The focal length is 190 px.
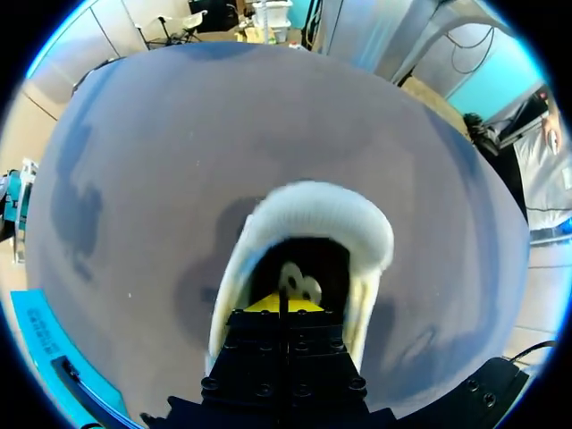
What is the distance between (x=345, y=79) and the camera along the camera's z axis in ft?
0.645

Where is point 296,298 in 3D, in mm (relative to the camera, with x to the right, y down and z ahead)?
(7, 48, 107)

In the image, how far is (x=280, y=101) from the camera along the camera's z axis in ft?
0.605

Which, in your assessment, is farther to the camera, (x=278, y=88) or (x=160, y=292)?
(x=278, y=88)

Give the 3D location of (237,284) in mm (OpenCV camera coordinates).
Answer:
(-25, 35, 94)

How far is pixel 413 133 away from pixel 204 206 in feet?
0.875

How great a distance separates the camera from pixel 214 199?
0.165m

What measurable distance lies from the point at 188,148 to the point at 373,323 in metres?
0.262

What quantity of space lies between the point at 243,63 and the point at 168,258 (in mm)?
266

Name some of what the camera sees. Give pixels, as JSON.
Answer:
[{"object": "padded heel collar", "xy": [323, 209]}]

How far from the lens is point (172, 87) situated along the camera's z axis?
185mm

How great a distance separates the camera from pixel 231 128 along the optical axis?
6.96 inches

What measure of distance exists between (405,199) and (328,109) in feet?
0.433

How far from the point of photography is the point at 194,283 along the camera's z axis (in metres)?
0.153

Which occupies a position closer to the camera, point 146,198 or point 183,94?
point 146,198

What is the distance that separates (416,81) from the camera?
120.0 centimetres

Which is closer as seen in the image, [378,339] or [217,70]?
[378,339]

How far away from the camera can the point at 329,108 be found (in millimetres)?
186
